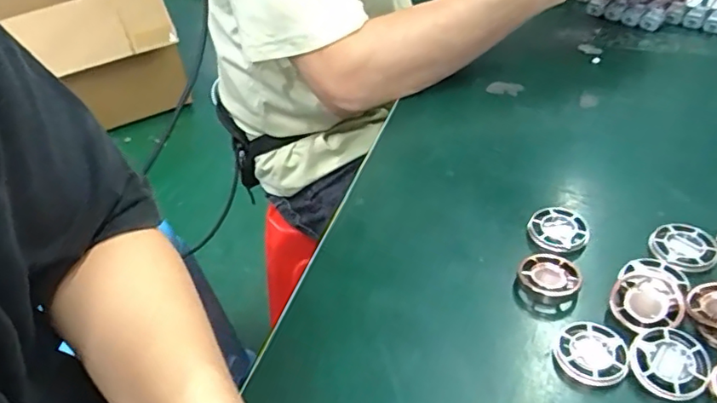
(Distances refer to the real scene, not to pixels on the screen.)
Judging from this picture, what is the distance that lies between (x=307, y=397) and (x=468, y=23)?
0.362m

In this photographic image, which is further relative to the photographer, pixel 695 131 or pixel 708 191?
pixel 695 131

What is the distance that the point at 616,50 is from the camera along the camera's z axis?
0.609 m

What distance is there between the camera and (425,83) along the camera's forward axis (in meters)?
0.562

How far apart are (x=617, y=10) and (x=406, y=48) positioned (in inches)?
10.66

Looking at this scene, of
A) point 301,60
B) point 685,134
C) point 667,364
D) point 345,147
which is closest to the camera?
point 667,364

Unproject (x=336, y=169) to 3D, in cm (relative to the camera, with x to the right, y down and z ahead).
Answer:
(-2.9, -4.2, 74.8)

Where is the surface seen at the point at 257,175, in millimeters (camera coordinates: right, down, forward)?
(-152, -40, 853)

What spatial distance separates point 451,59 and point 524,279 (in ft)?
0.796

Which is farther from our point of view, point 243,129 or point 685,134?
point 243,129

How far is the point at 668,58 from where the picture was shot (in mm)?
597

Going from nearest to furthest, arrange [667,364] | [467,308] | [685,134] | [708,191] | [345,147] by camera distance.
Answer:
1. [667,364]
2. [467,308]
3. [708,191]
4. [685,134]
5. [345,147]

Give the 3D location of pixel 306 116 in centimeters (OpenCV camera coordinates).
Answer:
(-6.8, -11.1, 74.3)

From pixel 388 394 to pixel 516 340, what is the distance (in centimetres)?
8.9

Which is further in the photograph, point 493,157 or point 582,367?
point 493,157

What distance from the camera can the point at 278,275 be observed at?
96.7cm

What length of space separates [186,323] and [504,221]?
0.251m

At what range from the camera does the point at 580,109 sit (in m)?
0.540

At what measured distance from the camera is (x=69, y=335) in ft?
1.072

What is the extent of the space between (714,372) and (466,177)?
0.223 metres

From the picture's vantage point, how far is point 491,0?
1.728ft

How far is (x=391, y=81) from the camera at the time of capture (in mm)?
554

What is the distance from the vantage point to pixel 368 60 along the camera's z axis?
54.7 centimetres
